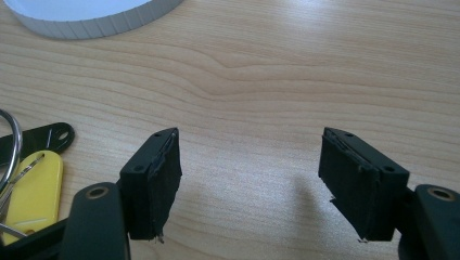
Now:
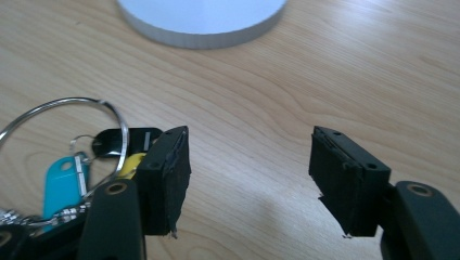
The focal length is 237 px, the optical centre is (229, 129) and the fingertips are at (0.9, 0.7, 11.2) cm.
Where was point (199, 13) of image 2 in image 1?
out of view
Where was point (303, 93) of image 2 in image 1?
[223, 51]
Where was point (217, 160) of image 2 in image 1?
[132, 139]
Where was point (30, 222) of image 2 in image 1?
out of view
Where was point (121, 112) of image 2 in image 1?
[18, 117]
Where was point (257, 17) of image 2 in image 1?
out of view
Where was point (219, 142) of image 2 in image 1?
[134, 120]
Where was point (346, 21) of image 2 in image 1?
out of view
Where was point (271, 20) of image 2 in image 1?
out of view
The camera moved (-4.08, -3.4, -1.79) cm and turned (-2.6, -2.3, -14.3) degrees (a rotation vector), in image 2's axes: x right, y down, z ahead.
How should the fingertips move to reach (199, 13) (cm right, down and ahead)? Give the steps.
Match in image 1: out of view, so can't triangulate
Depth by eye ≈ 20.2 cm
Right of the camera = (x − centre x) × depth / focal length = (199 − 229) × 20.2 / 237 = -2.6 cm
Down from the camera = (y − centre y) × depth / focal length = (13 − 129) × 20.2 / 237 = -9.9 cm
Offset = (right, down, depth) − fingertips = (-2.6, -9.9, 20.2) − (0.9, 0.7, 11.2) = (-3.5, -10.6, 9.0) cm
Between the fingers? no
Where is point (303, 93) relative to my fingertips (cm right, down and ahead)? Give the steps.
Match in image 1: (223, 51)
Lens distortion: small
Corrected for the turn = (223, 51) rotated by (2.6, 2.3, 14.3) degrees = (254, 41)
Parallax in y = 41 − 93 = -52 px
Pixels from centre = 41 − 129 = -88 px
Depth = (focal length × move down − pixels from centre × move ahead) / parallax = (237 × (-3.4) − (-88) × (-1.79)) / (-52) = (-805.8 − 157.52) / (-52) = -963.32 / (-52) = 18.5 cm
Right of the camera = (x − centre x) × depth / focal length = (303 − 229) × 18.5 / 237 = 5.8 cm
Down from the camera = (y − centre y) × depth / focal length = (93 − 129) × 18.5 / 237 = -2.8 cm
Offset = (right, down, depth) − fingertips = (5.8, -2.8, 18.5) − (0.9, 0.7, 11.2) = (4.9, -3.5, 7.3) cm
Between the fingers? no
